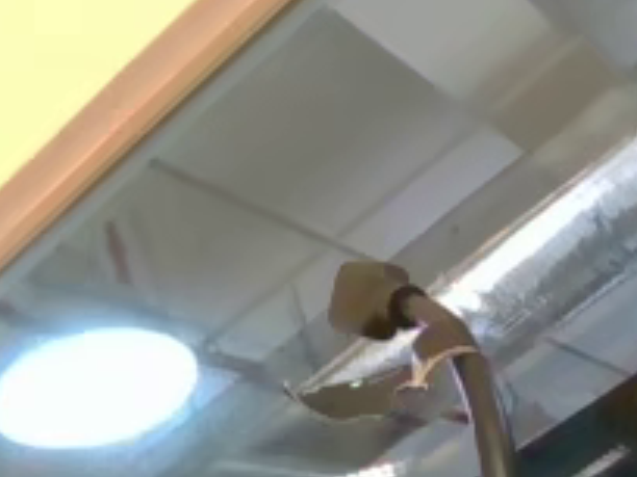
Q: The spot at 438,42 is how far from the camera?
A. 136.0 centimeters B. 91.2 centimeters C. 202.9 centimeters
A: B
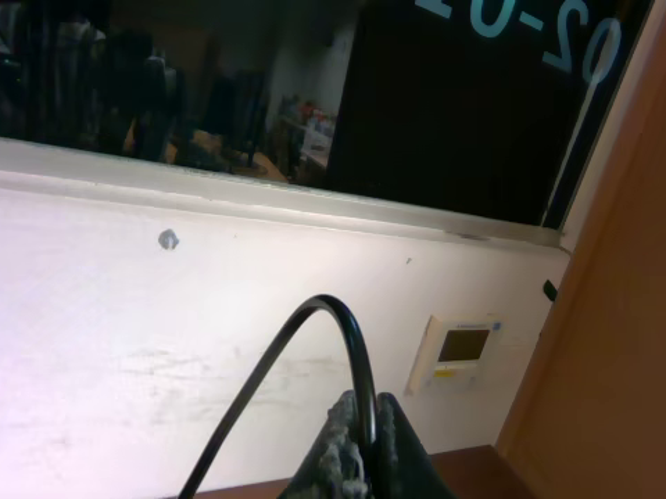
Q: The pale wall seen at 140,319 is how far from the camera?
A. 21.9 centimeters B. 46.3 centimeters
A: B
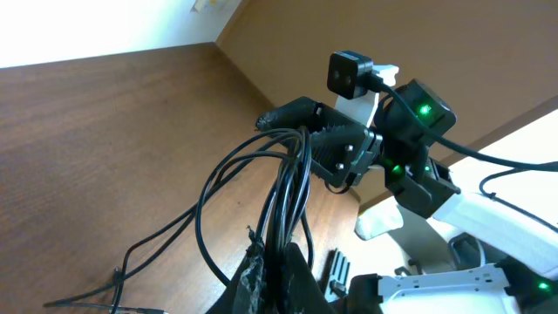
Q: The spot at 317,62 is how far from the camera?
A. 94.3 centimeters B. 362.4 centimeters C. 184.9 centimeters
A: A
